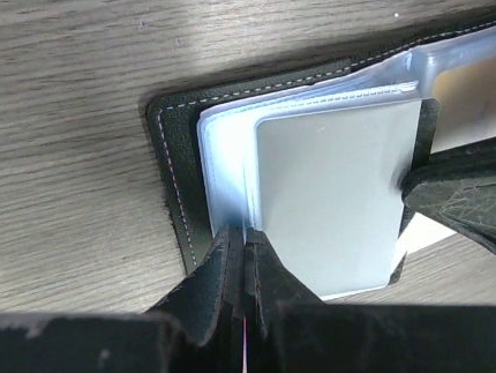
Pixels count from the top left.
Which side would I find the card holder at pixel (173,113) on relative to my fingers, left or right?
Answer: Left
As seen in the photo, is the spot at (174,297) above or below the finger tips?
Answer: Below
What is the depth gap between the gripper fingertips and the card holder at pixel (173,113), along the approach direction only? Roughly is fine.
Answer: ~0.01 meters
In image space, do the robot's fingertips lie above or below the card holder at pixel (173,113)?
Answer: Below
